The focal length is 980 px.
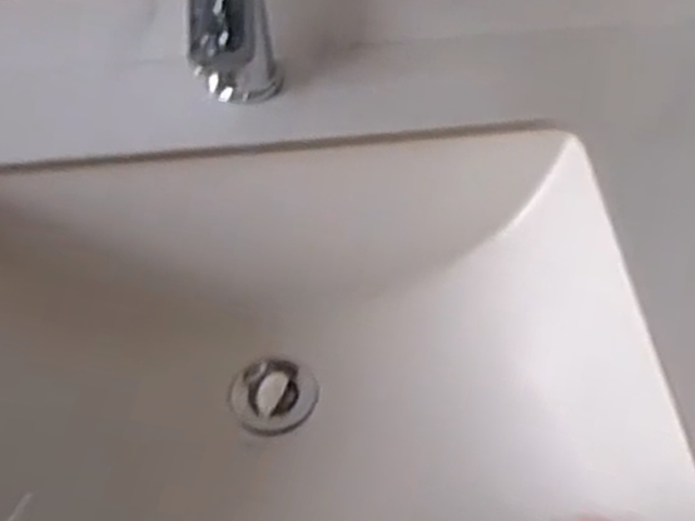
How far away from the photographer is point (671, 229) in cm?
58.0

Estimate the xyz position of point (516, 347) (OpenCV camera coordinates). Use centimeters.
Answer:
(10.3, 5.2, 59.8)

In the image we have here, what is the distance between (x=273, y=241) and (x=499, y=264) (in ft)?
0.515

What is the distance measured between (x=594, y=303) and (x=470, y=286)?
9.5cm

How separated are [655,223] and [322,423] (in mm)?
258

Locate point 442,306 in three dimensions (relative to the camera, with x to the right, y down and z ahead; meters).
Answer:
(0.063, 0.029, 0.647)

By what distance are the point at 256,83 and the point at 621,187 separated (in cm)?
25.5

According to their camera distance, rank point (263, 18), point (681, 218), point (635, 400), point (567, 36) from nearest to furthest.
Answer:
point (635, 400)
point (681, 218)
point (263, 18)
point (567, 36)

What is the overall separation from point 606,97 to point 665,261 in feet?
0.662

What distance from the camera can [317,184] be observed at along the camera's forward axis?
0.694 meters

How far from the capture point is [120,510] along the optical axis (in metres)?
0.613

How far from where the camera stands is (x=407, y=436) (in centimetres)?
62.2

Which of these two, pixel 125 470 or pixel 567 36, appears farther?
pixel 567 36

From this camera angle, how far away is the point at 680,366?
1.708ft

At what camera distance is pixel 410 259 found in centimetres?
73.1

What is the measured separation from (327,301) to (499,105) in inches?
7.67

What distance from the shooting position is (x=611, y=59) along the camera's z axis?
2.355 feet

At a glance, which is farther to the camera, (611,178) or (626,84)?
(626,84)

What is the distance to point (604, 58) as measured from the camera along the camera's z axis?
0.719m

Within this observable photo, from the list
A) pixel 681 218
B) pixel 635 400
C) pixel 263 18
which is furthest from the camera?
pixel 263 18

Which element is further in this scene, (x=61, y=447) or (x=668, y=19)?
(x=668, y=19)

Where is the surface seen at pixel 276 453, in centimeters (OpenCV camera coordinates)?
(-4.6, 12.7, 67.6)

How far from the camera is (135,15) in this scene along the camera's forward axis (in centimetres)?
65.7
